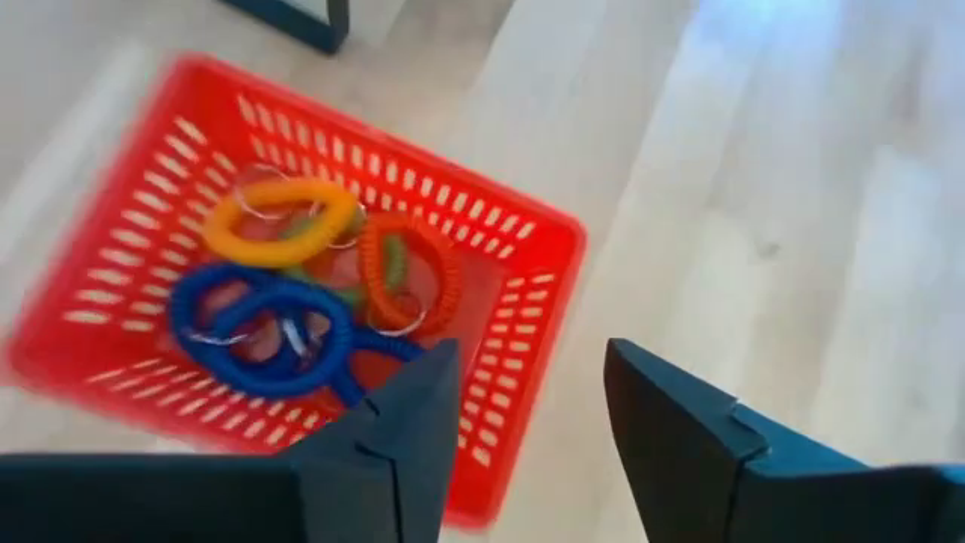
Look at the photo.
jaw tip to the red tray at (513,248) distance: 10 cm
